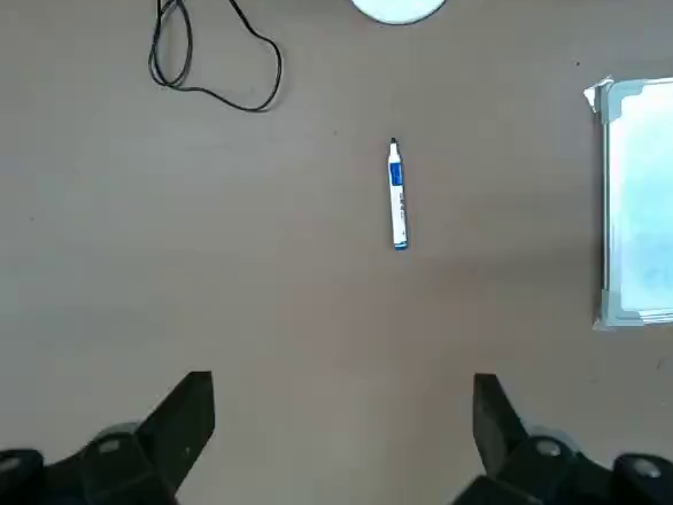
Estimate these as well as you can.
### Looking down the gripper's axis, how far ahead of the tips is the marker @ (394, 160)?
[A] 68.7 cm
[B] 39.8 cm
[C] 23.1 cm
[B]

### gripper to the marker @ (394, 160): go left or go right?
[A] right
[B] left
[A]

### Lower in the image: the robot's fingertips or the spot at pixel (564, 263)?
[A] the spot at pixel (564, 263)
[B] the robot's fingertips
[B]

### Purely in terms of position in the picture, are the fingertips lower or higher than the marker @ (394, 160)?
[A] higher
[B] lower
[B]

